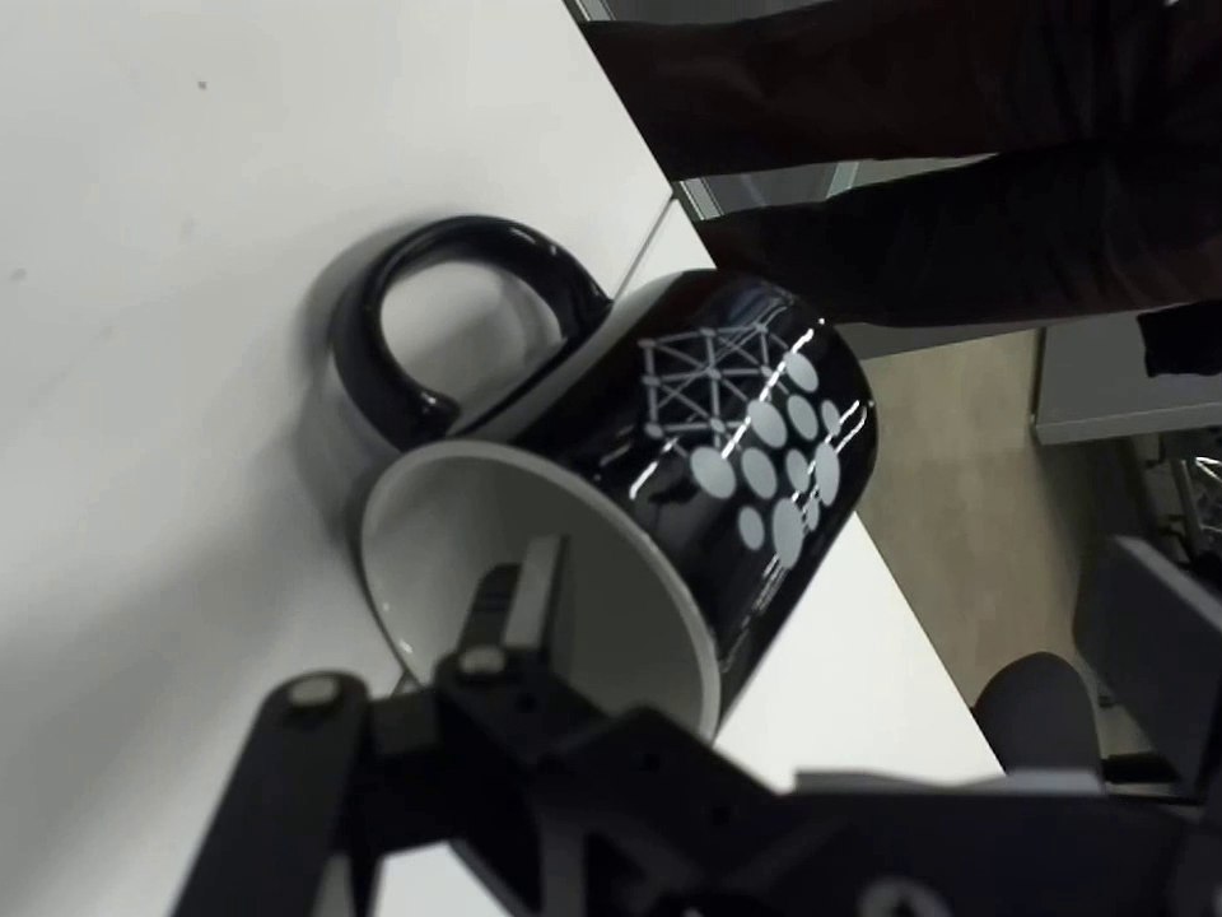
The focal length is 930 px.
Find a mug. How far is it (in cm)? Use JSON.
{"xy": [691, 462], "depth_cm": 16.4}
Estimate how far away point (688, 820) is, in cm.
8.5
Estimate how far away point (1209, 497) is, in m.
4.799
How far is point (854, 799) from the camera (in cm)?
9.6
